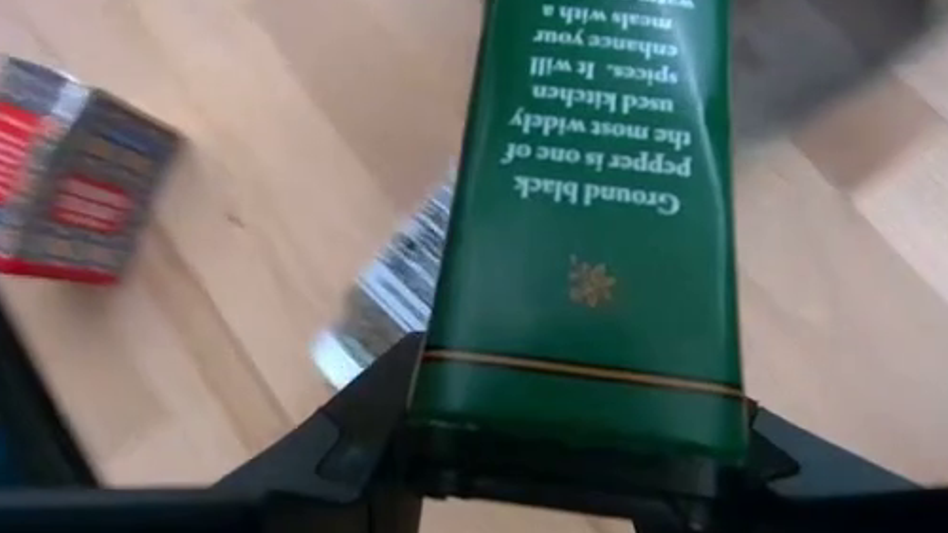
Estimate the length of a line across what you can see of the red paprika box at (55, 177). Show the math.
True size ≈ 7.8 cm
Edges: (9, 272), (99, 91)
Size in the image = √((99 - 9)² + (272 - 91)²) = 202 px
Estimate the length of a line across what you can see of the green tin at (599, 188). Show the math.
True size ≈ 3.1 cm
Edges: (457, 188), (729, 188)
Size in the image = 729 - 457 = 272 px
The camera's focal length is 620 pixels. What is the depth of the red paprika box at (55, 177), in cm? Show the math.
Depth = focal length · true size / size in the image = 620 · 7.8 / 202 = 23.9 cm
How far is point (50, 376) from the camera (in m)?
0.296
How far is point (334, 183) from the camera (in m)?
0.279
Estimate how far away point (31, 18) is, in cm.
32.7
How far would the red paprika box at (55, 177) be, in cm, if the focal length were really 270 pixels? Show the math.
Depth = focal length · true size / size in the image = 270 · 7.8 / 202 = 10.4 cm
